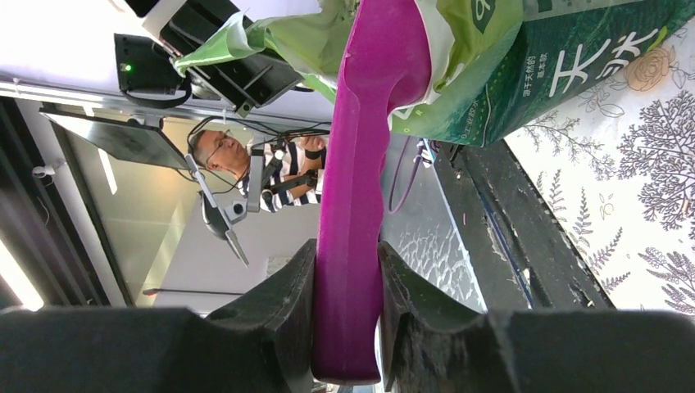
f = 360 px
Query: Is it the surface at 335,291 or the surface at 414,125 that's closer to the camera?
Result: surface at 335,291
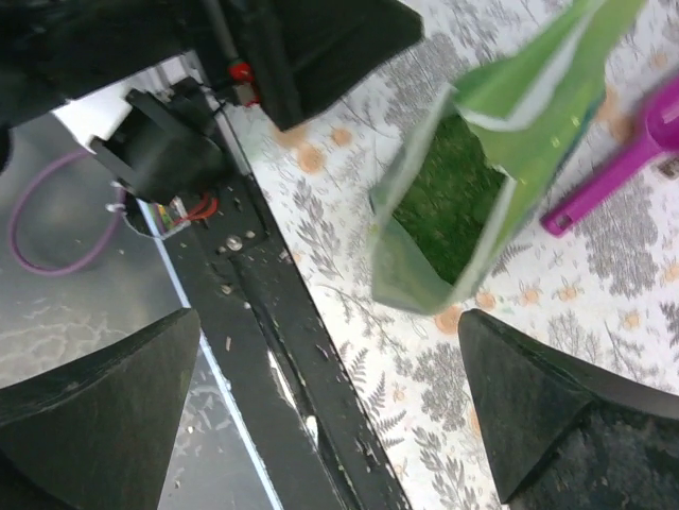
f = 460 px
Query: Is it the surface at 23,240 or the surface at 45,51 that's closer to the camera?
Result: surface at 45,51
